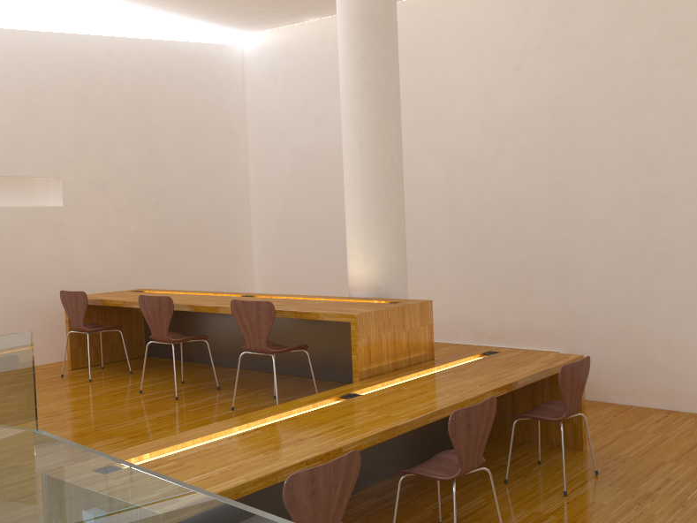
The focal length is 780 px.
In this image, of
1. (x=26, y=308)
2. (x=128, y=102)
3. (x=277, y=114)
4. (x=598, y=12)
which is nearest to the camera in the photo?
(x=598, y=12)

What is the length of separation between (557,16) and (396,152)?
1.96m

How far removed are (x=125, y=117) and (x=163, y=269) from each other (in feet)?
5.01

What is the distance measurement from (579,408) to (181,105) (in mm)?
5291

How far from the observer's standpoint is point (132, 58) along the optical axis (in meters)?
7.59

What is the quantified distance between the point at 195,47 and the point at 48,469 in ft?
19.8

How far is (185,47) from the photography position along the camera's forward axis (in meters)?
8.05

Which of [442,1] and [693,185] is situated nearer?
[693,185]

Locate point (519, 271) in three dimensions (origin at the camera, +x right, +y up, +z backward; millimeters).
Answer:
(1448, -85, -6592)

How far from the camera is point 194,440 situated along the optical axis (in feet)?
11.2

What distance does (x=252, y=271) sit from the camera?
28.7 ft

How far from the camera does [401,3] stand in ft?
23.6

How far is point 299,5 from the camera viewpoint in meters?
7.35

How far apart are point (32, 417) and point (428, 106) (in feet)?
16.2

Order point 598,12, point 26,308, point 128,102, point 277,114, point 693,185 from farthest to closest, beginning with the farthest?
point 277,114, point 128,102, point 26,308, point 598,12, point 693,185

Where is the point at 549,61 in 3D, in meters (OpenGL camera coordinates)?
(1.63, 1.62, -6.28)

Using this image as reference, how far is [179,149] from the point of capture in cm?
800

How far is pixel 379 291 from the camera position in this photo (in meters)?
5.43

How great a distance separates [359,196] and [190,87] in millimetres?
3459

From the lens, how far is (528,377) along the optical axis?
173 inches

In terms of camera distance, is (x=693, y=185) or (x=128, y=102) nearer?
(x=693, y=185)

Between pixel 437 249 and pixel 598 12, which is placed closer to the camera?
pixel 598 12

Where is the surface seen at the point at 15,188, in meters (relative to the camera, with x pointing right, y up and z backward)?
(-2.93, 0.64, -6.95)
